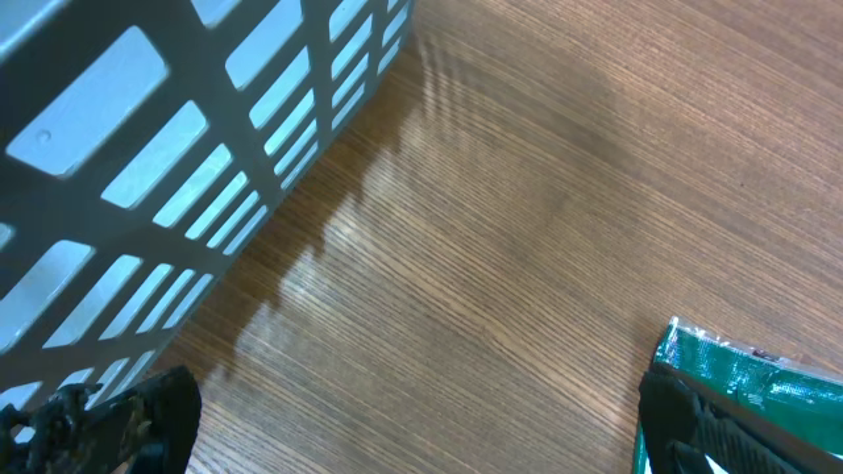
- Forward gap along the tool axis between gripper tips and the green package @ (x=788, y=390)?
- 104 millimeters.
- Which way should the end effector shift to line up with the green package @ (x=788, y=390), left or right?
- Right.
